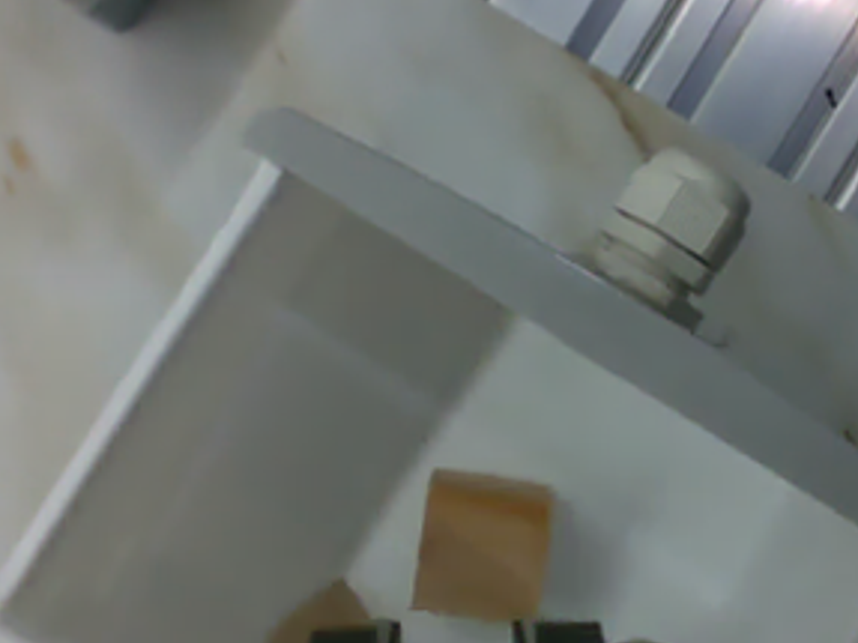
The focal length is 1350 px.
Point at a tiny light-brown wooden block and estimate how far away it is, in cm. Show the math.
Location: (488, 512)
Opposite edges: (474, 618), (494, 479)
Size in the image = √((494 − 474)² + (618 − 479)²) = 140 px
True size ≈ 3.3 cm
Distance from the camera = focal length × true size / size in the image = 1350 × 3.3 / 140 = 31.8 cm
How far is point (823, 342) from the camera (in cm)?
45.1
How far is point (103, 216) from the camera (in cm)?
45.3
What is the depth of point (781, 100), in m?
0.454
